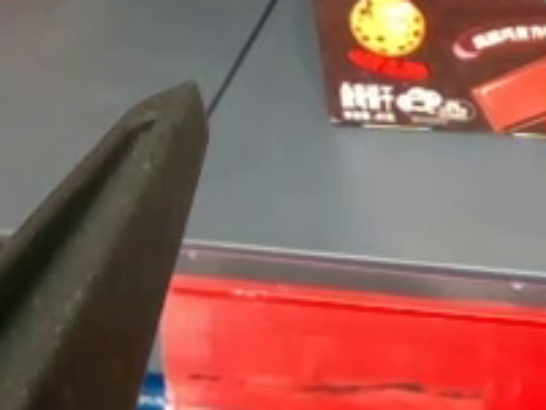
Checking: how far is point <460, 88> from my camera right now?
The depth is 26.7 cm.

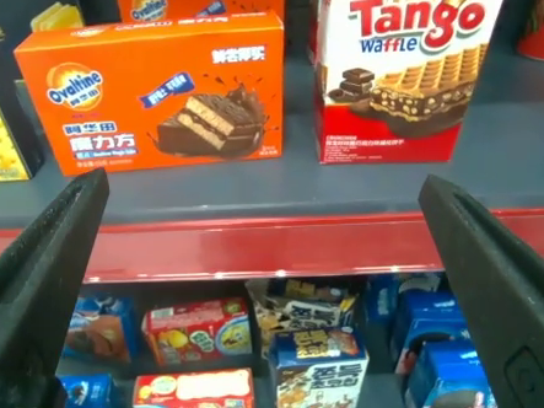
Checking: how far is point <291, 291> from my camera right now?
The depth is 54.8 cm.

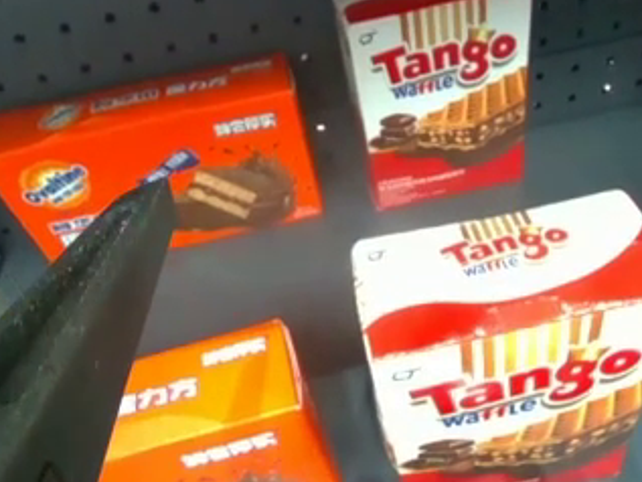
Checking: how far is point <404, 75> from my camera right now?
The depth is 35.8 cm.

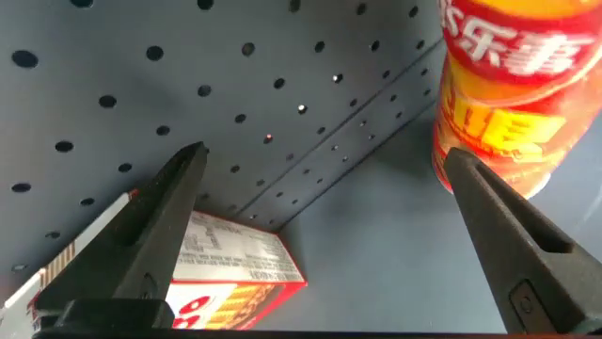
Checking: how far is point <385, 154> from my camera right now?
The depth is 23.2 cm.

